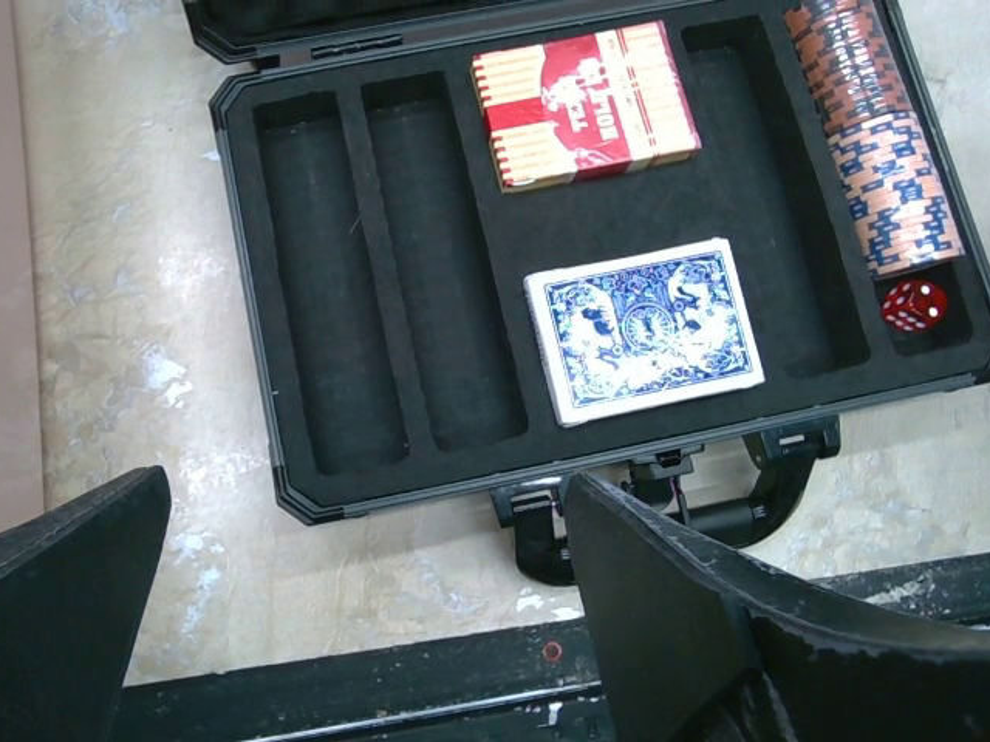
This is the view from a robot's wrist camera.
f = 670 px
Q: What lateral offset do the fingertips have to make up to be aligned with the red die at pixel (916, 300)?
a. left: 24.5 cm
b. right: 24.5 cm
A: b.
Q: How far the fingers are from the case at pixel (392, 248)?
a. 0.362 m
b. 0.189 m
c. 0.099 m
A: b.
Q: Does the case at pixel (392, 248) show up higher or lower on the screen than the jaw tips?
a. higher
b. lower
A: a.
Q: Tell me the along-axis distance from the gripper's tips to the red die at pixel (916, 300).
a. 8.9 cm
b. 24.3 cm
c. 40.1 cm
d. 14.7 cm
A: d.
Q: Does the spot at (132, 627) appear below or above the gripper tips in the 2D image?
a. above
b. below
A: b.
